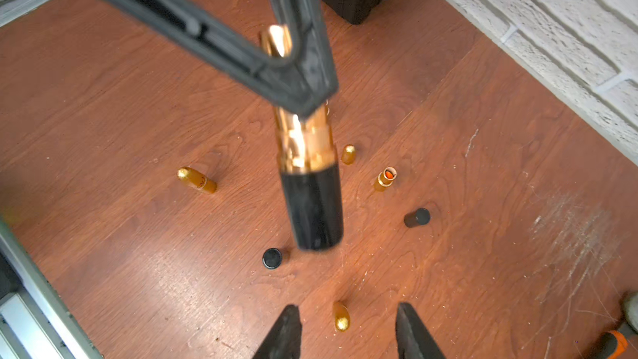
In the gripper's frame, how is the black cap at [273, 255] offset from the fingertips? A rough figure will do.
Left by 8 cm / down by 9 cm / forward by 13 cm

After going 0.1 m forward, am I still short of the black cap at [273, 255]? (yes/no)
Yes

